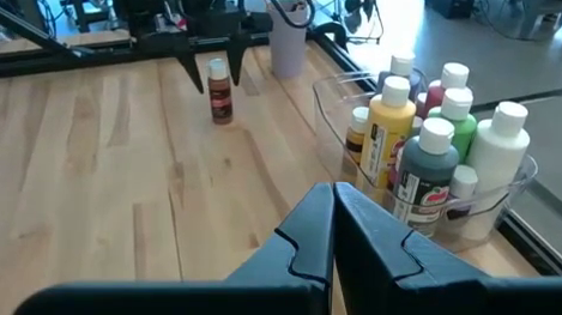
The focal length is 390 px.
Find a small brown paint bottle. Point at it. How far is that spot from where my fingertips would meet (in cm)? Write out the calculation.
Where the fingertips would meet: pixel (340, 201), depth ≈ 10.9 cm
Small brown paint bottle: pixel (221, 91), depth ≈ 58.2 cm
Ahead = object depth - fingertip depth = 58.2 - 10.9 = 47.3 cm
Right of the fingertips ≈ -13.2 cm
Down from the fingertips ≈ -8.4 cm
Total distance = √(ahead² + right² + down²) = √(47.3² + (-13.2)² + (-8.4)²) = 49.8 cm
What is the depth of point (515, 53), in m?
2.860
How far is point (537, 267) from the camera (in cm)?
41.1
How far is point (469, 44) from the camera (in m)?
2.965
